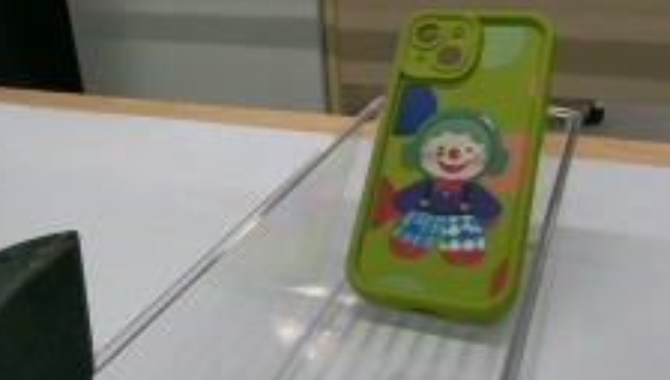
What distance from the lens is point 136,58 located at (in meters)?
1.830

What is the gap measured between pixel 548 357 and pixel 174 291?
0.504ft

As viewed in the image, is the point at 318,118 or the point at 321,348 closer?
the point at 321,348

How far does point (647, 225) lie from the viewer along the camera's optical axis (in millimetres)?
345

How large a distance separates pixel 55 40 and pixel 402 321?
5.099 feet

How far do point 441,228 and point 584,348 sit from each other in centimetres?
7.6

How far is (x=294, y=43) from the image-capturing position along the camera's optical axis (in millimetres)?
1623

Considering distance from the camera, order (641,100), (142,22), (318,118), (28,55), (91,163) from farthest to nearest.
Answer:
(142,22)
(28,55)
(641,100)
(318,118)
(91,163)

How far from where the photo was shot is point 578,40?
4.549 ft

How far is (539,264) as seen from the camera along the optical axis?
18.6 centimetres

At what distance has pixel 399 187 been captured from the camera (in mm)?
301

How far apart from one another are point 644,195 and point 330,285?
0.198 meters

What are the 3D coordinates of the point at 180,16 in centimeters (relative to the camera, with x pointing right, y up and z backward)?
(-40.4, 45.3, -171.5)

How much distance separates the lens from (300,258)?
0.269m

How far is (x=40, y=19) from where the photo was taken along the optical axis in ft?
5.175

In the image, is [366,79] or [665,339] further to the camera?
[366,79]

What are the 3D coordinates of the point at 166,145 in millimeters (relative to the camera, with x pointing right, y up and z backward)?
(-129, 34, -498)
